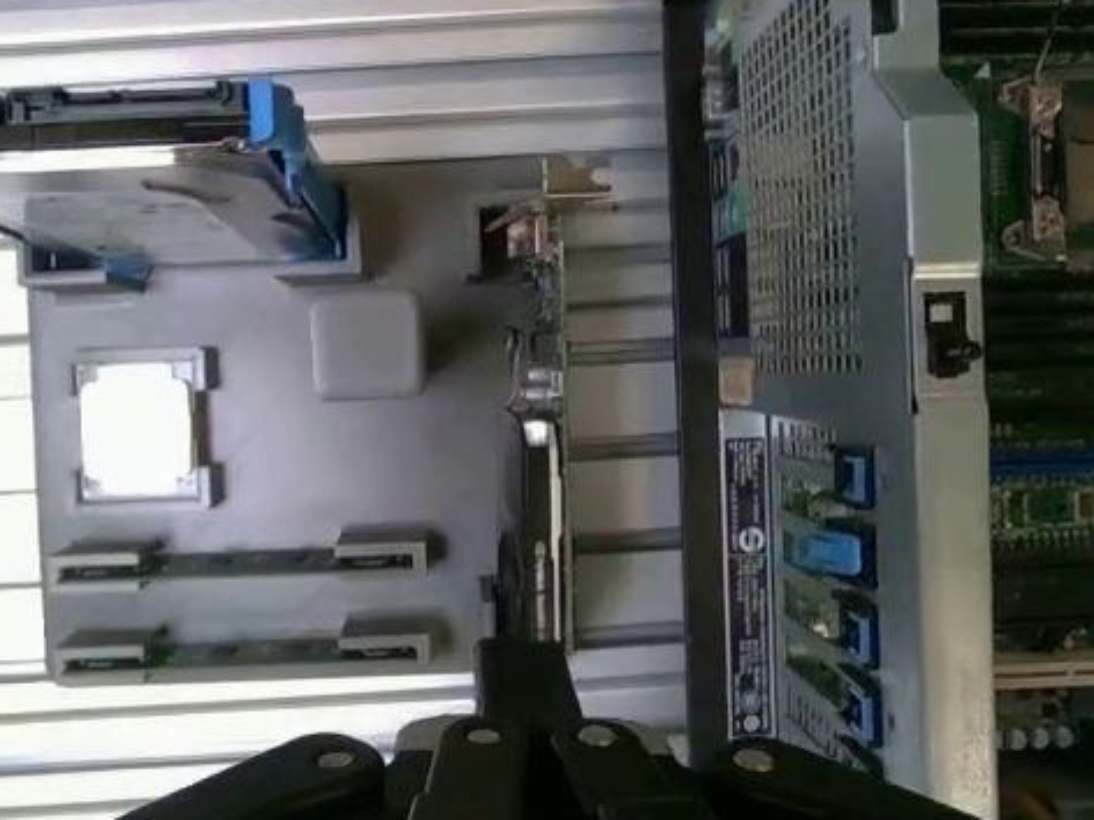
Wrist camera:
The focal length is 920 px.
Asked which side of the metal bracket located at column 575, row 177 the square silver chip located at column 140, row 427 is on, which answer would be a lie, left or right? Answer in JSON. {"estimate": "right"}
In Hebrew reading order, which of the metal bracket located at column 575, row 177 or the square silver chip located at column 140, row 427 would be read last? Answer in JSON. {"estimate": "the square silver chip"}
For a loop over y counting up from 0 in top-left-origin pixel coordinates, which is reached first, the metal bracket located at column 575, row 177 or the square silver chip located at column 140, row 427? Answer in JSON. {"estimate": "the metal bracket"}
